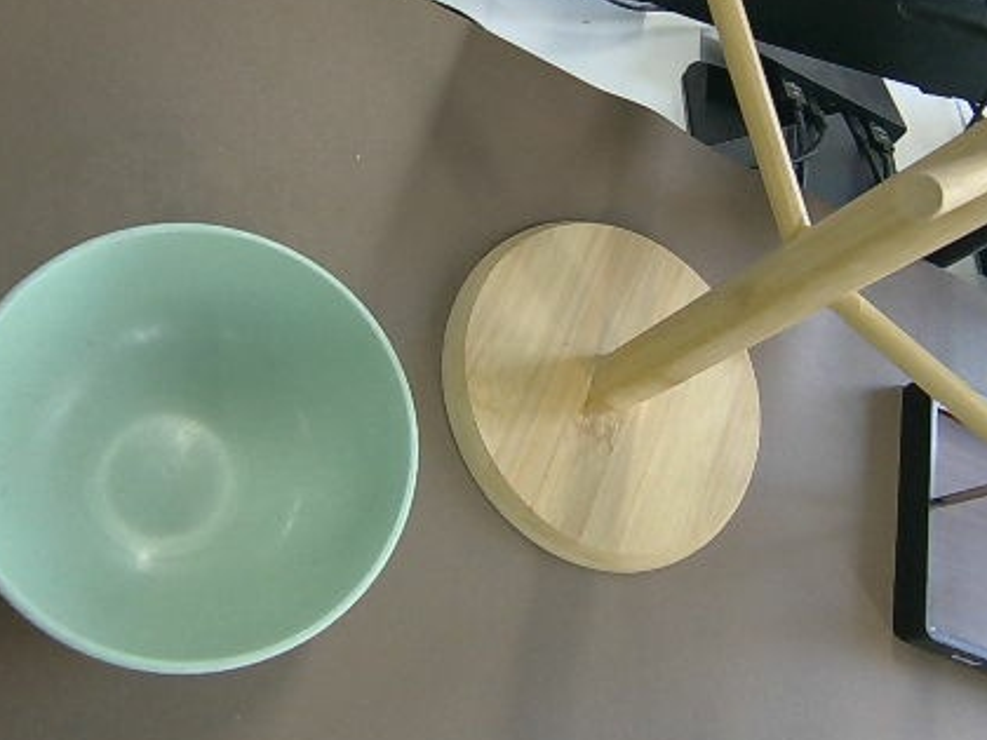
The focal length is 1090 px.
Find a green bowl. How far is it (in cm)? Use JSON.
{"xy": [179, 449], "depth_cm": 35.8}
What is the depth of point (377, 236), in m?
0.439
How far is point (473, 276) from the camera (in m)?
0.447
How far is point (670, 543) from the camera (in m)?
0.436
